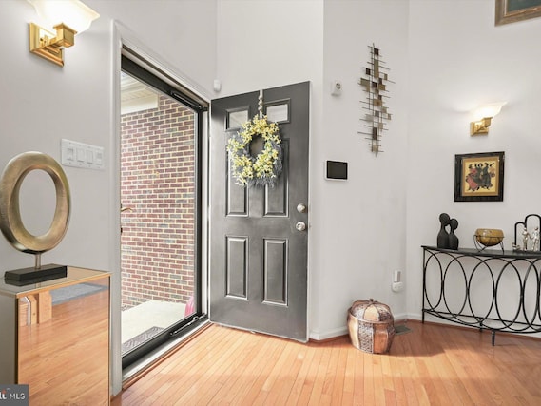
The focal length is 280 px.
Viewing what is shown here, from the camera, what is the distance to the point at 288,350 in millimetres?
2182

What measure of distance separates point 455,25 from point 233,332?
3.60 m

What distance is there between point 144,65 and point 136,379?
2036 mm

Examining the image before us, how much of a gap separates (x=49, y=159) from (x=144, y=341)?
1.58 metres

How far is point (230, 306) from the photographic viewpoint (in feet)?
8.26

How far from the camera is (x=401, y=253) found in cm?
289

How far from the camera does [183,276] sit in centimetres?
288

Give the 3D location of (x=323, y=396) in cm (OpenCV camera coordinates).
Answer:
(31, 112, 163)

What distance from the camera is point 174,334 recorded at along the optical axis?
7.51 ft

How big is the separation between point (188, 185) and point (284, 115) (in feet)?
3.88

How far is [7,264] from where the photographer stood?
110 cm

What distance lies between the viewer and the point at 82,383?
42.2 inches

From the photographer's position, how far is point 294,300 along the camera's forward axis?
228 centimetres

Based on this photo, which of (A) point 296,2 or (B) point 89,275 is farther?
(A) point 296,2

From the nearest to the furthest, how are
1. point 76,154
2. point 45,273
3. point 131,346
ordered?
point 45,273, point 76,154, point 131,346

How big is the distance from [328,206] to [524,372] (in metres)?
1.72

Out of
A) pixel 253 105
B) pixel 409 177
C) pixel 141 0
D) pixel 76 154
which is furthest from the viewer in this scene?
pixel 409 177

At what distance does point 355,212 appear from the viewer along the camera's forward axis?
8.39 feet

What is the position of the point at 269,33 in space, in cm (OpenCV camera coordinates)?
(-1, -150, 251)

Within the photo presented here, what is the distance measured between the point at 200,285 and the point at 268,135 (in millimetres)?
1535

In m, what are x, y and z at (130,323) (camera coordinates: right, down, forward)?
(-1.27, 1.09, 2.55)

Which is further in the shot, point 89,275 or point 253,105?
point 253,105

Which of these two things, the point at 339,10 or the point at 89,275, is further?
the point at 339,10
